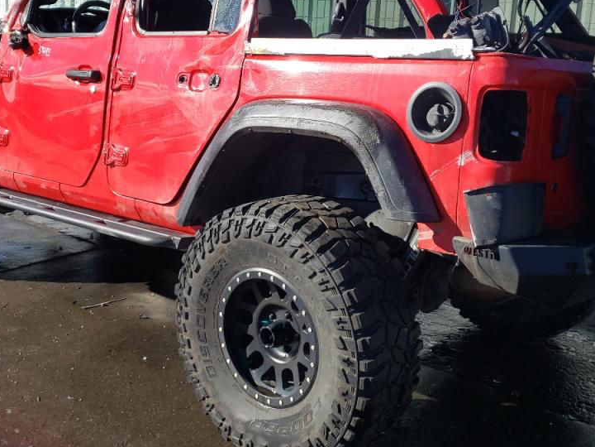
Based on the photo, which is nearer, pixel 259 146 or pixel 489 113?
pixel 489 113

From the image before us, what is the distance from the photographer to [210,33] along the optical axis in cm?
310

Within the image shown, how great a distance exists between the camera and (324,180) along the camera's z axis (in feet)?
10.7

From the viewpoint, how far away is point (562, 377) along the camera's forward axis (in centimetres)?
366

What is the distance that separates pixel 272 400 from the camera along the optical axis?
2.71 meters

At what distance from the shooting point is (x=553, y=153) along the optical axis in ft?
8.11

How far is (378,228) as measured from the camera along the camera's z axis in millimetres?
2758

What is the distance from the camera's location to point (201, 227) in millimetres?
3343

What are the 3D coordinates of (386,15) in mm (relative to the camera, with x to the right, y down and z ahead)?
(504, -1179, 4181)

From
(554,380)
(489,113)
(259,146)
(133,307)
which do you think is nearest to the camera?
(489,113)

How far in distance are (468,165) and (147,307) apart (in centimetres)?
255

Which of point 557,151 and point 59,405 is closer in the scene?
point 557,151

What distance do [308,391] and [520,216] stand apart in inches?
36.7

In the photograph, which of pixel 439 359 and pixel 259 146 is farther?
pixel 439 359

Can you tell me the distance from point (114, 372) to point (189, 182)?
1.04 m

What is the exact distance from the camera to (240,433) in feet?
9.02

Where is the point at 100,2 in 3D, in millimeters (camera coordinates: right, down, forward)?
(-1170, -1309, 4378)

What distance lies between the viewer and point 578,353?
3.96 metres

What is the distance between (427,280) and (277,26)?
1.28 metres

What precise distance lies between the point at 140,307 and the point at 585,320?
2.64 m

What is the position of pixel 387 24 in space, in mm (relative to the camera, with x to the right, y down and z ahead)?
(512, -1126, 4176)

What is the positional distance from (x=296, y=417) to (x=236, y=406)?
28 centimetres

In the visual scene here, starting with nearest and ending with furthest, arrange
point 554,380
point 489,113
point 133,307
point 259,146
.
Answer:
point 489,113
point 259,146
point 554,380
point 133,307
